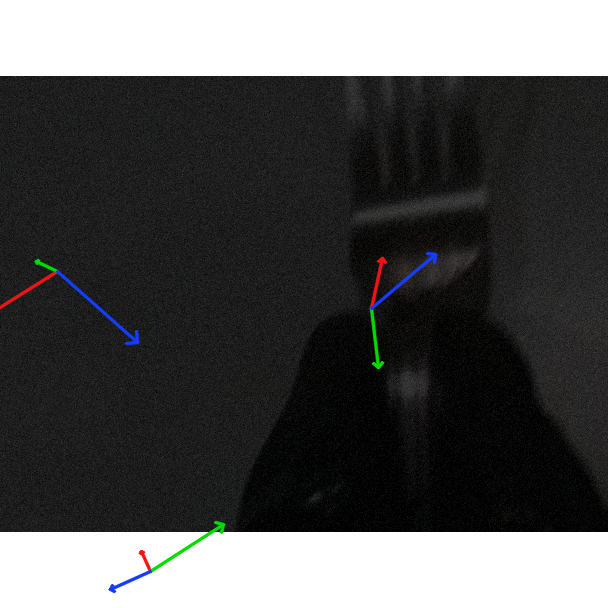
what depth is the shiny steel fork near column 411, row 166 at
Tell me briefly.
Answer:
Approximately 11.3 cm.
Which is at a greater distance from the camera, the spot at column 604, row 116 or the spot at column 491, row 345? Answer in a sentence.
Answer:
The spot at column 604, row 116 is more distant.
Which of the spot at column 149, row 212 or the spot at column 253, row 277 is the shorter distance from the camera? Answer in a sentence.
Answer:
I'd say the spot at column 253, row 277.
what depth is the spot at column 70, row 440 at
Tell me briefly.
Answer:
Approximately 12.9 cm.
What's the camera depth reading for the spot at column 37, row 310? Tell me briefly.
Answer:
Looks like 15.0 cm.
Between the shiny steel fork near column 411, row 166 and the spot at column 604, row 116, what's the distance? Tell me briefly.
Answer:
Just about 4.8 cm.
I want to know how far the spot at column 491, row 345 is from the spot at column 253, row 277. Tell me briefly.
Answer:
approx 6.1 cm
